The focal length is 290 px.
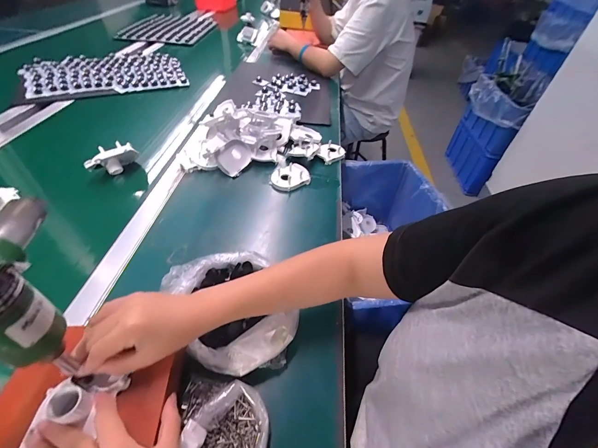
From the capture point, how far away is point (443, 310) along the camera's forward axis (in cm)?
26.5

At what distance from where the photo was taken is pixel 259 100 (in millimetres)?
870

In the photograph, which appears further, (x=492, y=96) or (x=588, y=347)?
(x=492, y=96)

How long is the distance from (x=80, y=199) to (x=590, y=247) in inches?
48.27

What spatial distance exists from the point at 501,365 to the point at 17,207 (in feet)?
1.253

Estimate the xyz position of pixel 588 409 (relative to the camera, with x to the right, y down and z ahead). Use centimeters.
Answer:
(16.0, 10.3, 16.0)

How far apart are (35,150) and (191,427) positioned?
0.956 m

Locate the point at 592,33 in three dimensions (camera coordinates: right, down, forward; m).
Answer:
(0.946, -0.615, 0.933)

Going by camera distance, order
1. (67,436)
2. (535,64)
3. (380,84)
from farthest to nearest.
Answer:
(535,64), (380,84), (67,436)

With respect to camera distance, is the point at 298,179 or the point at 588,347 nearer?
the point at 588,347

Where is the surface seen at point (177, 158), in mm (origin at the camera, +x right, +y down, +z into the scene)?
(-269, -146, 642)

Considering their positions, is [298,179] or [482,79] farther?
[482,79]

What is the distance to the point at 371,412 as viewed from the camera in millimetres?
319

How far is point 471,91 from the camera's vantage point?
1492 mm

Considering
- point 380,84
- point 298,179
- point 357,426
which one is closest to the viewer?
point 357,426

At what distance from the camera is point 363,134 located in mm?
1297

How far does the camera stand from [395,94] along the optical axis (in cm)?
122.4

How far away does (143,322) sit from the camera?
0.878 feet

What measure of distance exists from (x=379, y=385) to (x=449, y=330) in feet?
0.364

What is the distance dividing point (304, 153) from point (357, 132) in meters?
0.686

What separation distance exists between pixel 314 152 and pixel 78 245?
927 mm

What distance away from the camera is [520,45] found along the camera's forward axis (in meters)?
1.839

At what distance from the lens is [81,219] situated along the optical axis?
1011 mm
